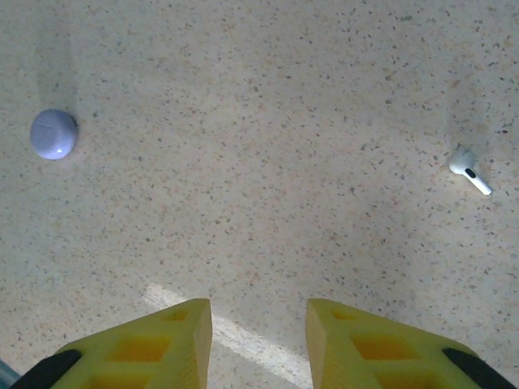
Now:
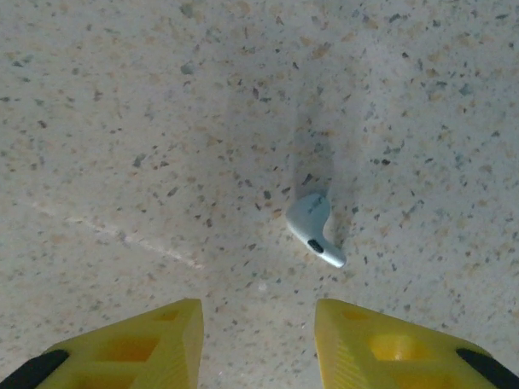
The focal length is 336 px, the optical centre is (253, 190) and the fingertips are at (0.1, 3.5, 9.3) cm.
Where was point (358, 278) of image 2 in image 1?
[505, 206]
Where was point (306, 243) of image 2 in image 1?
[464, 173]
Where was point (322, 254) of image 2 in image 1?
[475, 179]
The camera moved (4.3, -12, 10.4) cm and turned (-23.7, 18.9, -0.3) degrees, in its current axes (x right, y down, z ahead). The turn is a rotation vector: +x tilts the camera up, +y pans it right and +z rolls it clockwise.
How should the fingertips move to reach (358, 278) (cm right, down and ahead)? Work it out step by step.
Match in image 1: (505, 206)
Lens distortion: small
Without the rotation = (505, 206) rotated by (23.7, -18.9, 0.3) degrees = (371, 70)
Parallax in y = 70 - 278 = -208 px
Pixels from centre = 70 - 190 = -120 px
Depth = (focal length × move down - pixels from centre × move ahead) / parallax = (336 × (-12) - (-120) × 10.4) / (-208) = (-4032 - (-1248)) / (-208) = -2784 / (-208) = 13.4 cm
Right of the camera = (x - centre x) × depth / focal length = (358 - 253) × 13.4 / 336 = 4.2 cm
Down from the camera = (y - centre y) × depth / focal length = (278 - 190) × 13.4 / 336 = 3.5 cm
From the fingertips = (right, down, depth) - fingertips = (4.2, 3.5, 13.4) - (0.1, 3.5, 9.3) = (4.1, 0.0, 4.1) cm
Would closing now pinch that exact spot? no
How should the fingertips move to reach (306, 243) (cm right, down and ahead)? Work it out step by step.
Match in image 1: (464, 173)
Lens distortion: small
Without the rotation = (464, 173) rotated by (23.7, -18.9, 0.3) degrees = (345, 35)
Parallax in y = 35 - 243 = -208 px
Pixels from centre = 35 - 190 = -155 px
Depth = (focal length × move down - pixels from centre × move ahead) / parallax = (336 × (-12) - (-155) × 10.4) / (-208) = (-4032 - (-1612)) / (-208) = -2420 / (-208) = 11.6 cm
Right of the camera = (x - centre x) × depth / focal length = (306 - 253) × 11.6 / 336 = 1.8 cm
Down from the camera = (y - centre y) × depth / focal length = (243 - 190) × 11.6 / 336 = 1.8 cm
From the fingertips = (right, down, depth) - fingertips = (1.8, 1.8, 11.6) - (0.1, 3.5, 9.3) = (1.7, -1.7, 2.3) cm
Would closing now pinch that exact spot? no
